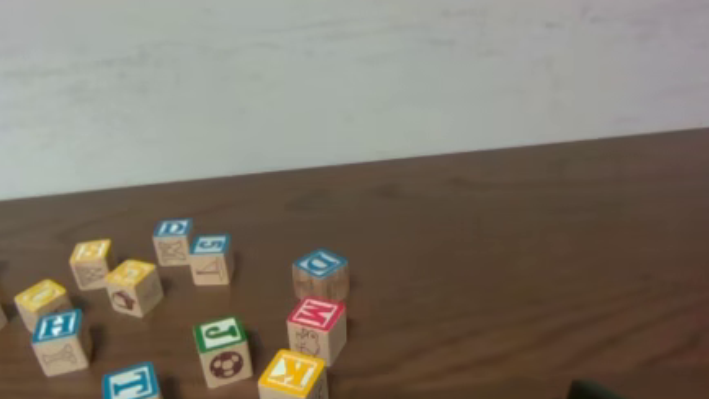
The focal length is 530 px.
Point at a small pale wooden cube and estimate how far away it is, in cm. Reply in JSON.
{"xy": [133, 282], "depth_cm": 39.6}
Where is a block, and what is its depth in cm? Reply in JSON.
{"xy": [293, 381], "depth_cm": 29.3}
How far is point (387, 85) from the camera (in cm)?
57.4
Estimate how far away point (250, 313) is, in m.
0.399
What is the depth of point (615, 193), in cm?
49.2
